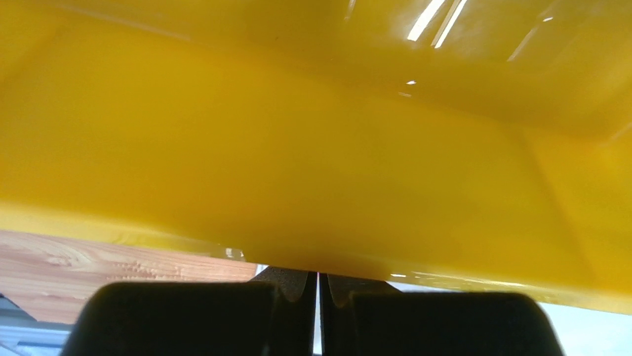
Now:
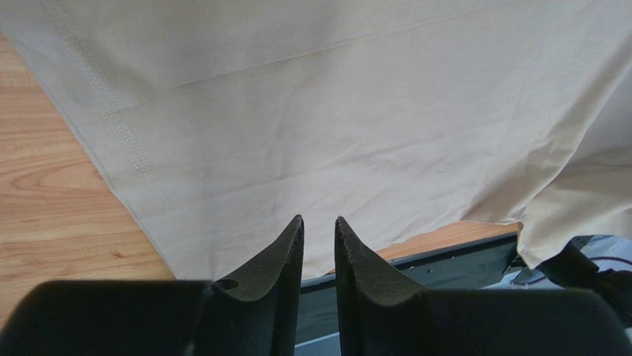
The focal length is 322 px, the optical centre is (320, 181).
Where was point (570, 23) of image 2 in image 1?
out of view
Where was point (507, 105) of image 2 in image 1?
out of view
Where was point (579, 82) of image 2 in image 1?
out of view
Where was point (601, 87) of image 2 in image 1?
out of view
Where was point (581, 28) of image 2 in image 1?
out of view
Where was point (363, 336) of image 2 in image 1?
on the gripper
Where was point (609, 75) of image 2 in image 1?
out of view
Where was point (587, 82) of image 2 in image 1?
out of view
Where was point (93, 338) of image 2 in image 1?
on the gripper
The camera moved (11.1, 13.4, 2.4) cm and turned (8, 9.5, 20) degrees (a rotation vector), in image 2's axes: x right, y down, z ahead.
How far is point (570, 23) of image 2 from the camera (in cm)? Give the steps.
Match in image 1: out of view, so can't triangulate
Estimated depth ≈ 26.0 cm
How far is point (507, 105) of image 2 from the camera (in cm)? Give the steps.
Match in image 1: out of view, so can't triangulate
Estimated depth ≈ 29.7 cm
